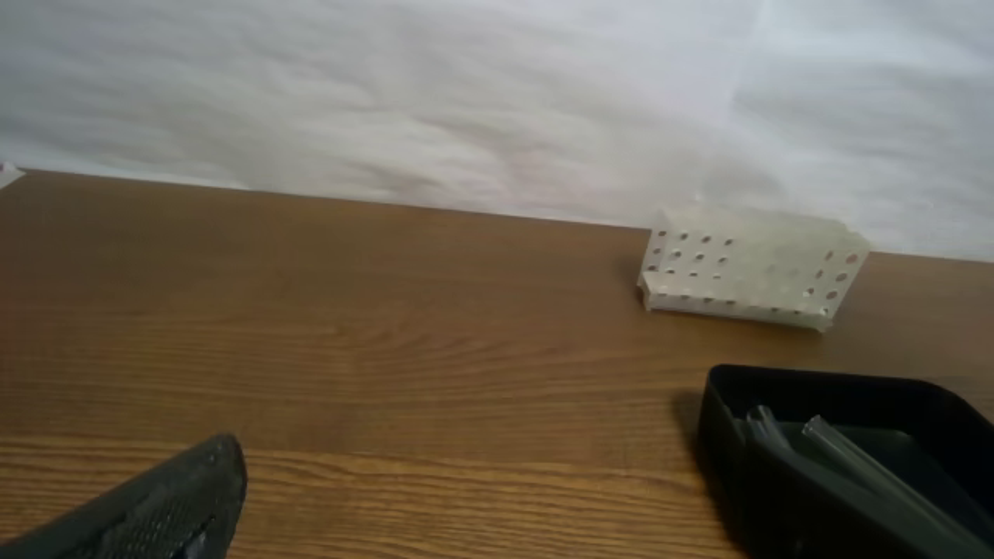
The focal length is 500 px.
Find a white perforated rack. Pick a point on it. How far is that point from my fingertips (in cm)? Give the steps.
Where the fingertips would meet: pixel (488, 466), depth ≈ 9.7 cm
White perforated rack: pixel (754, 264), depth ≈ 46.6 cm
Ahead = object depth - fingertip depth = 46.6 - 9.7 = 36.9 cm
Right of the fingertips ≈ 24.8 cm
Down from the fingertips ≈ -5.1 cm
Distance = √(ahead² + right² + down²) = √(36.9² + 24.8² + (-5.1)²) = 44.8 cm
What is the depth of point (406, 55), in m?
0.544
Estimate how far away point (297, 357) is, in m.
0.372
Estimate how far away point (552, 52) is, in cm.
54.4
